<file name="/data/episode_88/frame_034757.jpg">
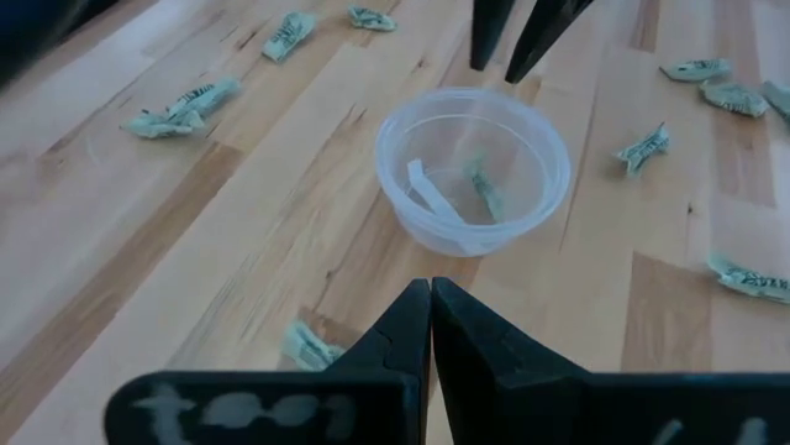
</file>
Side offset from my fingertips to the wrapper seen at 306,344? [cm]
5.8cm left
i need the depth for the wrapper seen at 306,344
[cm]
~20.7cm
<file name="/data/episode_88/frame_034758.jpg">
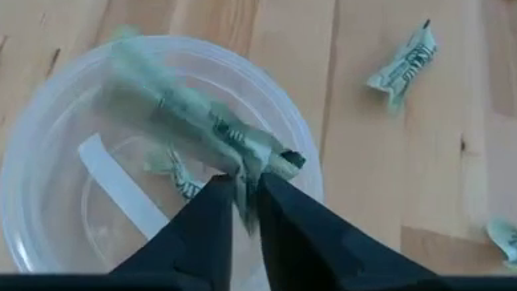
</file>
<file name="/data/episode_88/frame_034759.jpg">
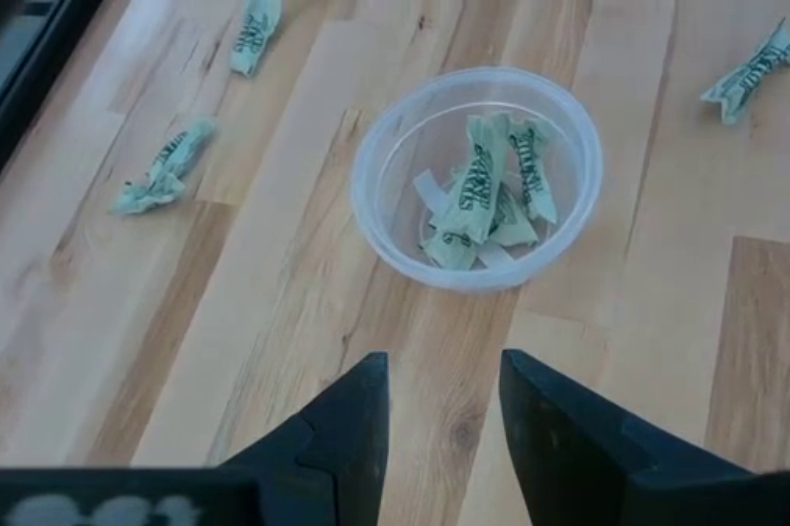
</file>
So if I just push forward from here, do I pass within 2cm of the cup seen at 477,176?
no
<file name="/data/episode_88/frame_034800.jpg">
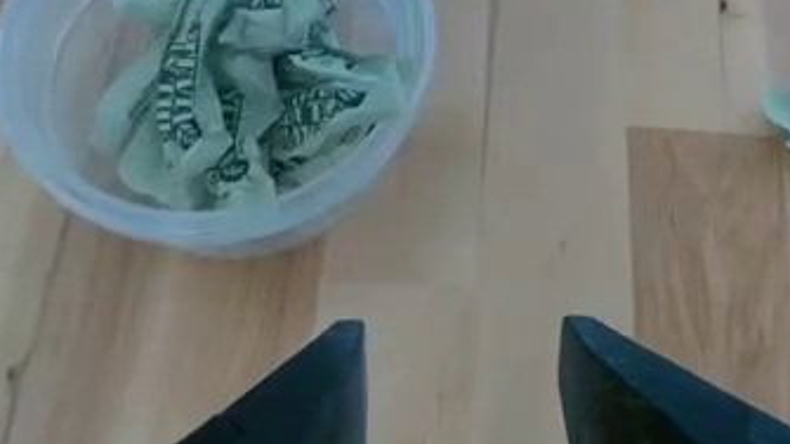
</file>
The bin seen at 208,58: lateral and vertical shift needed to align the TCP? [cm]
5.8cm left, 2.9cm up
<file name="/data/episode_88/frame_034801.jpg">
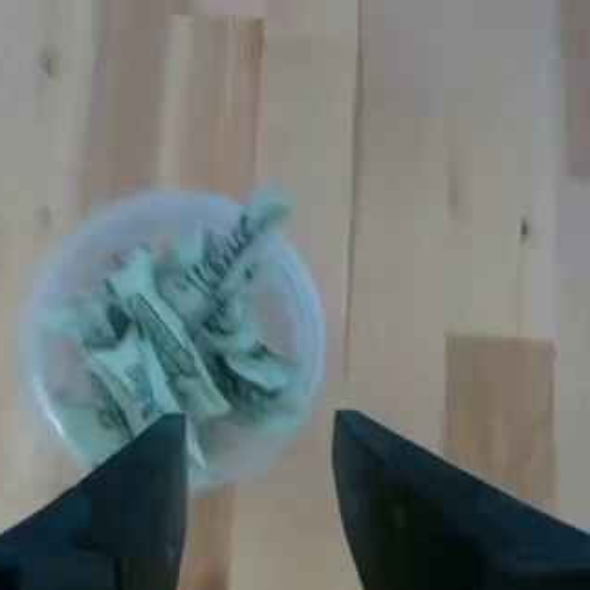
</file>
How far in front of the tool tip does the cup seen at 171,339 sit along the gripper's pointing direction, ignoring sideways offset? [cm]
~8.2cm
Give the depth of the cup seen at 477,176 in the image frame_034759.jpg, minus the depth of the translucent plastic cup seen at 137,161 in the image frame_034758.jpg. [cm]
3.8cm
